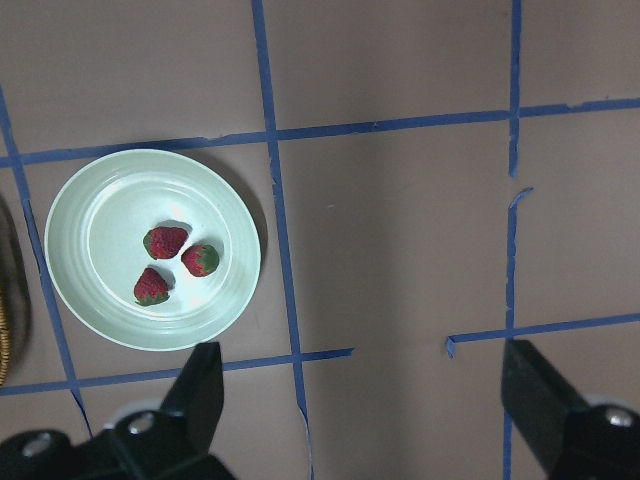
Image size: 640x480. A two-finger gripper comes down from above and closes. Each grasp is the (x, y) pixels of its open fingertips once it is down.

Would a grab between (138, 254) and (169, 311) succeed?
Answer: Yes

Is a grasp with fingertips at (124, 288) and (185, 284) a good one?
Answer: Yes

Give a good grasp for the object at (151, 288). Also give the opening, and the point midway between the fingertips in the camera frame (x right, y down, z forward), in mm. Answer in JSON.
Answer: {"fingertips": [[132, 268], [181, 299]], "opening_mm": 55, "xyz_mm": [-170, 45, 464]}

